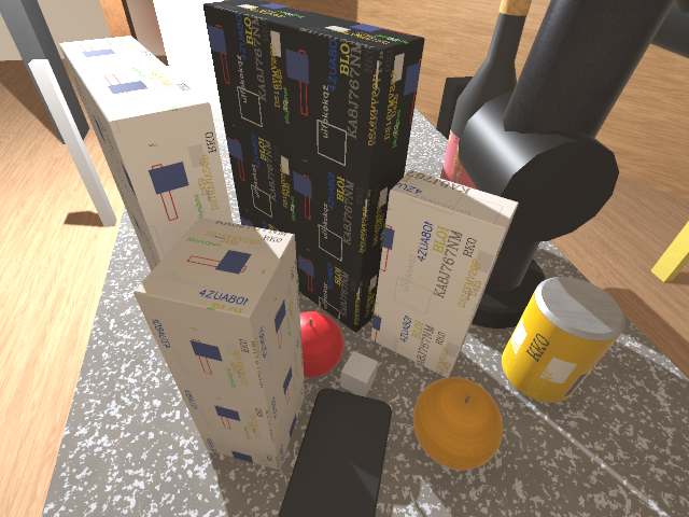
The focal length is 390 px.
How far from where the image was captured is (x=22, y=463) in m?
1.121

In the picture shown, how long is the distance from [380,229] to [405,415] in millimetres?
180

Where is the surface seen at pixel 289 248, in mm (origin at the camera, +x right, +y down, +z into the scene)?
(-35, -6, 247)

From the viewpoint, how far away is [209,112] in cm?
24.7

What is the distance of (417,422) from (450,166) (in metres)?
0.337

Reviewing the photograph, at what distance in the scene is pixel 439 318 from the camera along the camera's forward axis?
0.365 m

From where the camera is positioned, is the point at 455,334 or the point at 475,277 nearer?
the point at 475,277

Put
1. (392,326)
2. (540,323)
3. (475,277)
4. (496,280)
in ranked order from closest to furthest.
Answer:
1. (475,277)
2. (540,323)
3. (392,326)
4. (496,280)

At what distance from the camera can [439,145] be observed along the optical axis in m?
0.816

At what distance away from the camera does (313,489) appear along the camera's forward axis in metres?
0.320

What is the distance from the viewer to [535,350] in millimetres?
359

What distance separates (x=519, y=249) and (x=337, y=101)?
0.248m

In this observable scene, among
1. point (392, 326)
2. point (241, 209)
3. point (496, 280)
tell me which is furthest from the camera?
point (241, 209)

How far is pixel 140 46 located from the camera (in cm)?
33.1

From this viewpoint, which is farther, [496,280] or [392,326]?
[496,280]

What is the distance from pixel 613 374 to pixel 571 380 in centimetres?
9.9

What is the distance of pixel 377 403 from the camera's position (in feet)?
1.238

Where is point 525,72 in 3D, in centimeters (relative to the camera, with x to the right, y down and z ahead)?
(15.6, -15.9, 33.7)

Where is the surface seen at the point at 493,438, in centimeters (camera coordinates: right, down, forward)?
(11.7, 14.2, 30.9)

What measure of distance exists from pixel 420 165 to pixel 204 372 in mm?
606

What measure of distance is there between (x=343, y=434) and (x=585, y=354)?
0.220 metres

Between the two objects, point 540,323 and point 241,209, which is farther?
point 241,209

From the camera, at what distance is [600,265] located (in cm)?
184.8
